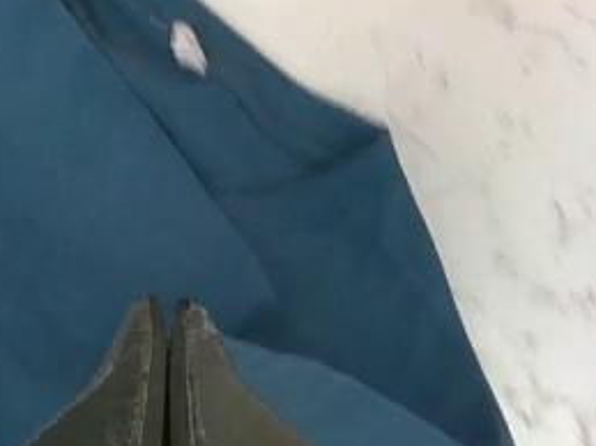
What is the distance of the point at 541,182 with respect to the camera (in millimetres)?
382

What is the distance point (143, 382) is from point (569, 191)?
0.306 m

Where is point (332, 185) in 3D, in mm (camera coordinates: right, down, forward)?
(13, -15, 361)

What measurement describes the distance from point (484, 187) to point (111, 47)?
16.3 centimetres

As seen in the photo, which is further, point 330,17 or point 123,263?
point 330,17

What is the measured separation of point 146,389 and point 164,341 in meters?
0.020

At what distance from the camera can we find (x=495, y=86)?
38.8cm

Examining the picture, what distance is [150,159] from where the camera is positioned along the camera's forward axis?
34.4 cm

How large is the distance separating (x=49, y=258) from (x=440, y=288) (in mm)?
153

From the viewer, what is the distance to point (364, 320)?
35.2 centimetres

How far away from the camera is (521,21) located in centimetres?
39.4

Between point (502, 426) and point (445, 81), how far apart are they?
14.1 centimetres

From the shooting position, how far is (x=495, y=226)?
0.377 metres

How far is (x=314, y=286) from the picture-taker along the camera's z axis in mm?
352

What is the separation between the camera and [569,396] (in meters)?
0.368

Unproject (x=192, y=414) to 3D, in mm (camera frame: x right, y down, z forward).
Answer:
(-12, 21, 97)

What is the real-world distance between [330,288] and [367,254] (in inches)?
0.79

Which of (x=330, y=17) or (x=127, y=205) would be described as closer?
(x=127, y=205)

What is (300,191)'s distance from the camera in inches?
14.13

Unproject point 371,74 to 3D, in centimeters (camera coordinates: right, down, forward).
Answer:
(3.0, -6.2, 38.3)

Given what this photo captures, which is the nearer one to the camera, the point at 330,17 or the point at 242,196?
the point at 242,196
